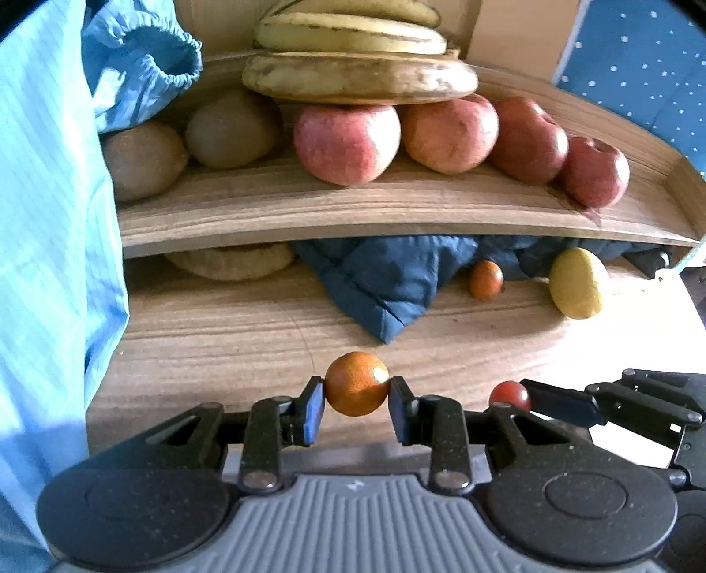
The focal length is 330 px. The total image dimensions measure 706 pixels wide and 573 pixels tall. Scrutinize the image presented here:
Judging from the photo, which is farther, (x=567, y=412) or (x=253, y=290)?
(x=253, y=290)

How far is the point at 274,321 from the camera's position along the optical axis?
0.216 metres

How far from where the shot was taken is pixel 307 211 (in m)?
0.180

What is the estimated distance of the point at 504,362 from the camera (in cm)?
21.7

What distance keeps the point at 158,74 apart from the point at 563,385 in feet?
1.123

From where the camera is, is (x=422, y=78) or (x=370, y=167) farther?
(x=370, y=167)

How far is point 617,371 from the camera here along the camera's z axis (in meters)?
0.221

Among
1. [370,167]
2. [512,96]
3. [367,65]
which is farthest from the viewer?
[512,96]

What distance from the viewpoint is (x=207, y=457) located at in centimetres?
6.6

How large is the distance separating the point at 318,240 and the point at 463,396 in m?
0.140

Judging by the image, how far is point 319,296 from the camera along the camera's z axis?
228 millimetres

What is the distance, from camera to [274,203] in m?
0.181

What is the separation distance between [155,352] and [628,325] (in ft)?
1.368

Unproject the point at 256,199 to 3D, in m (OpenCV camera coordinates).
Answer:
(-0.060, -0.063, 0.181)

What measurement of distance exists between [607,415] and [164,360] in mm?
264

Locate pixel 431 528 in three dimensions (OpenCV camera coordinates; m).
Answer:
(0.013, 0.039, 0.047)

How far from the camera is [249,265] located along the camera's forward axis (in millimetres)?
213

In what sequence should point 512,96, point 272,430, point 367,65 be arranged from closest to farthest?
1. point 272,430
2. point 367,65
3. point 512,96

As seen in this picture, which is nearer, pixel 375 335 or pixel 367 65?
pixel 367 65

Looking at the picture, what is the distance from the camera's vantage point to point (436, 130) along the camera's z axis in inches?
6.87

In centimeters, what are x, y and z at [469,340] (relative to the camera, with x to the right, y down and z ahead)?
(8.0, 2.6, 22.4)

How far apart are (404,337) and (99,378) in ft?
0.720

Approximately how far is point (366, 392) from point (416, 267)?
0.320 feet
